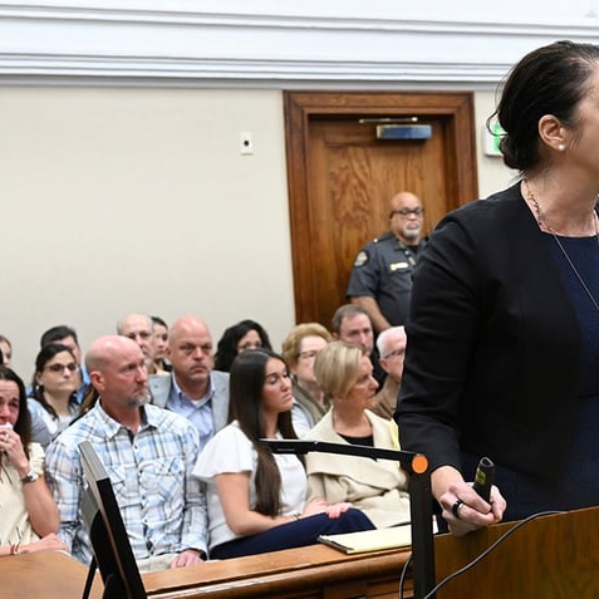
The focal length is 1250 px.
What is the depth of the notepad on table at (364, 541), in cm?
265.0
